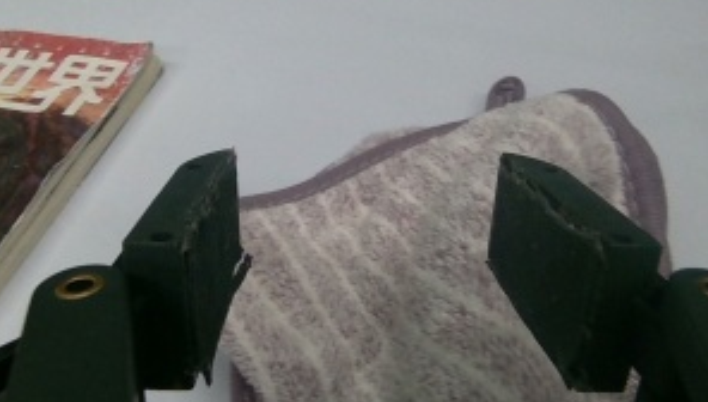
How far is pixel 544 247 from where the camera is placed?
0.293ft

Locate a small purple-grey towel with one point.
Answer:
(441,283)

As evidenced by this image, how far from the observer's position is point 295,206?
186 millimetres

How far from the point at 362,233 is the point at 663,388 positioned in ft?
0.378

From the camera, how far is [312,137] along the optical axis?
0.770 feet

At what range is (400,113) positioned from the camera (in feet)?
0.803

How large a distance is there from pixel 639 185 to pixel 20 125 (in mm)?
258

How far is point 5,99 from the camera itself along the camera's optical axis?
0.238 m

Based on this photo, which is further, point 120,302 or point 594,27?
point 594,27

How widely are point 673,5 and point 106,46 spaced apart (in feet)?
1.036

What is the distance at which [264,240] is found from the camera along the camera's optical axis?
0.179 m

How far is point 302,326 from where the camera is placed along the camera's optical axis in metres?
0.163

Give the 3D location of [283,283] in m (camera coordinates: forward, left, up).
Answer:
(0.171, 0.023, -0.027)

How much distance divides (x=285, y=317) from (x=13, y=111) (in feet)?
0.565

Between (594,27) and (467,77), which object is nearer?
(467,77)

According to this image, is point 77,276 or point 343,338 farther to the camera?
point 343,338

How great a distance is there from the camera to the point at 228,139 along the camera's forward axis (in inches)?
9.16

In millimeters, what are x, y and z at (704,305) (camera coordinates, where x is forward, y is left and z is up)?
(67, -43, -13)
